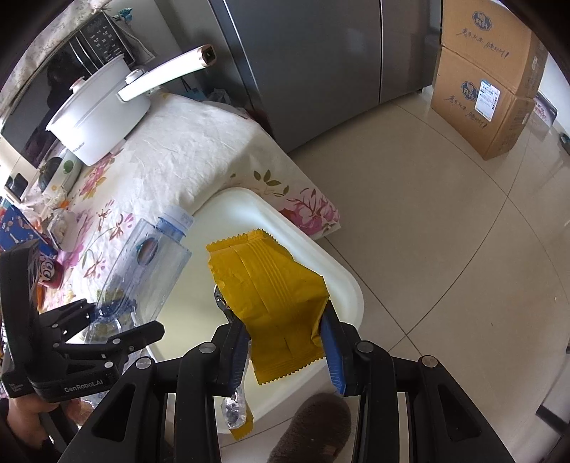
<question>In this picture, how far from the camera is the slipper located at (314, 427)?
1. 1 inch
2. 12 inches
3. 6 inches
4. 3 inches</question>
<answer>2</answer>
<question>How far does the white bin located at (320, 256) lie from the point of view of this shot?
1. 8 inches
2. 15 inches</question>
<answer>1</answer>
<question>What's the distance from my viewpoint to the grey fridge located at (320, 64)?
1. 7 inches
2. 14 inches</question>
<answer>2</answer>
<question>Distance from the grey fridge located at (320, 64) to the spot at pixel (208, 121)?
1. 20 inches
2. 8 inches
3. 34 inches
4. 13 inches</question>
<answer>4</answer>
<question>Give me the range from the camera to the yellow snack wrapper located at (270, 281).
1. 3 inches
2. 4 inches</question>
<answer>2</answer>
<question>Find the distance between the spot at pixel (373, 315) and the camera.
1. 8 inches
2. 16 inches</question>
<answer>2</answer>
